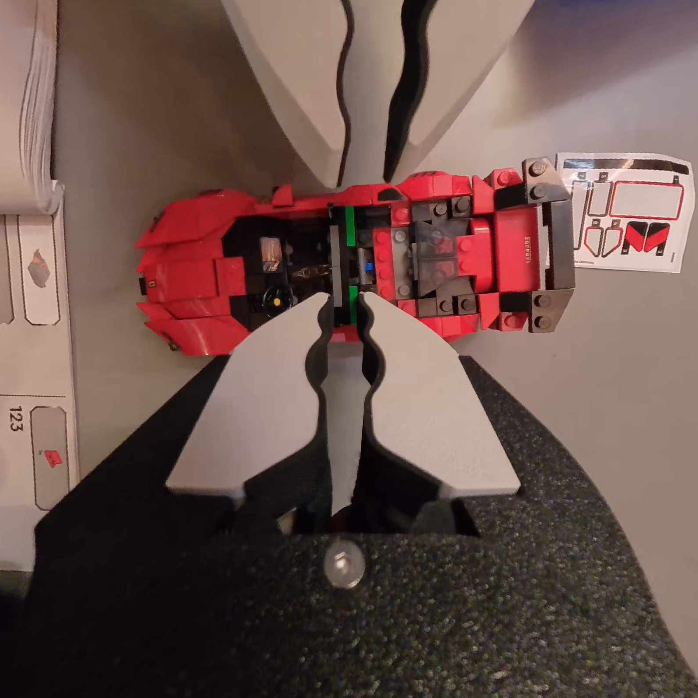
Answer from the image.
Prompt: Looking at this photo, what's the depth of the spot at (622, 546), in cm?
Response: 5.9

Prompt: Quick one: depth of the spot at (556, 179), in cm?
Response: 12.3

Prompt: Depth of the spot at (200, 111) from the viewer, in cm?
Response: 15.7

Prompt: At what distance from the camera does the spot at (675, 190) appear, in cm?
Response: 16.0

